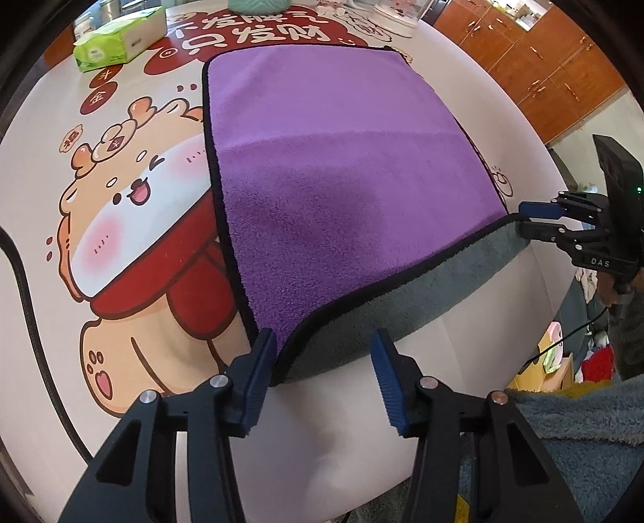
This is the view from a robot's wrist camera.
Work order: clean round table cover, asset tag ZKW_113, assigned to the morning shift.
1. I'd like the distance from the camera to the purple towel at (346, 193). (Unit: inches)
6.7 in.
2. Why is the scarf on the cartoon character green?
It isn't green; it's red.
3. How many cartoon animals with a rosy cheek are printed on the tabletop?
One
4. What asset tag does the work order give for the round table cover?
ZKW_113
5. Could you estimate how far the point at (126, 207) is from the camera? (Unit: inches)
Maybe 5.3 in.
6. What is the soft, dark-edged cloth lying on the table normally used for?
It is normally used for wiping and drying surfaces.
